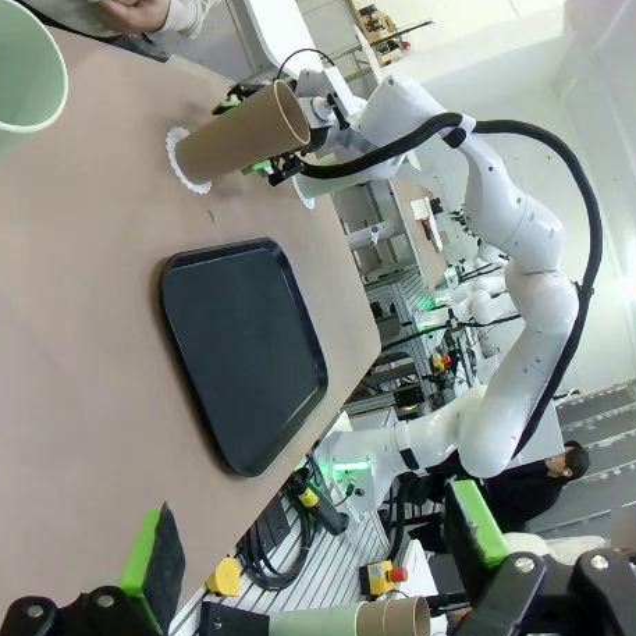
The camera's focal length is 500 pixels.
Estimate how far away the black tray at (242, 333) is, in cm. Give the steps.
True size ≈ 26.4 cm
Opposite edges: (210, 249), (284, 446)
Apparent size = √((284 - 210)² + (446 - 249)²) = 210 px
Depth = focal length × true size / apparent size = 500 × 26.4 / 210 = 62.9 cm
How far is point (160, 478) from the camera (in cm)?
42.8
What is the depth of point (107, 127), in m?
0.492
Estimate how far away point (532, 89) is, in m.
4.277
